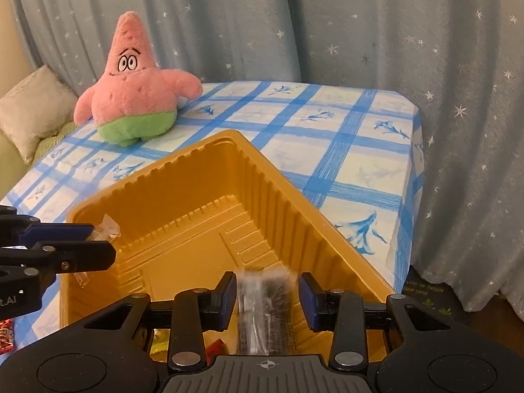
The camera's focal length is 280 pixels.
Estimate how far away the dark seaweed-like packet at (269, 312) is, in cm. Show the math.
Real size: about 3.9 cm
Edge pixels: (238, 312), (292, 312)
Apparent size = 292 - 238 = 54 px
Distance = focal length * real size / apparent size = 280 * 3.9 / 54 = 20.2 cm
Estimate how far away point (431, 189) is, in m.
0.679
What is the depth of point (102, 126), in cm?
41.5
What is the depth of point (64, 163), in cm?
49.6
